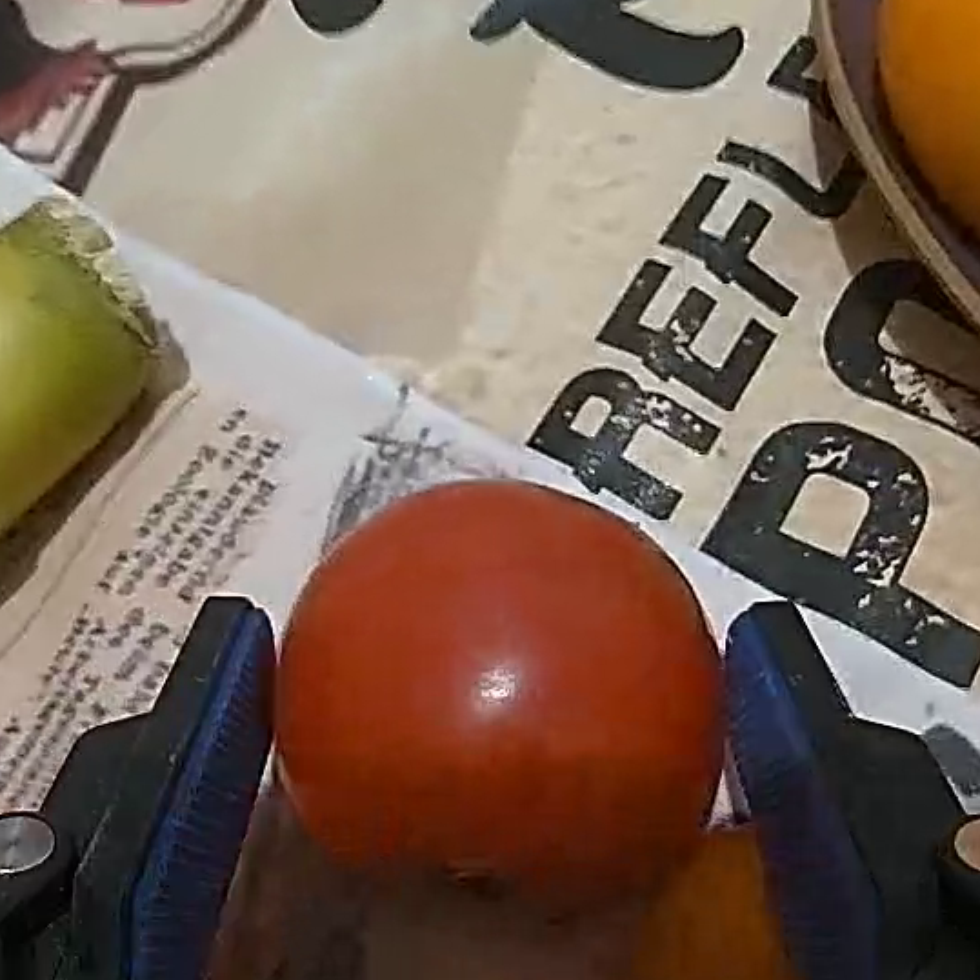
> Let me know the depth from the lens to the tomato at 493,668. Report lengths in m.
0.093
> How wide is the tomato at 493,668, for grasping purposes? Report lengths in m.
0.043
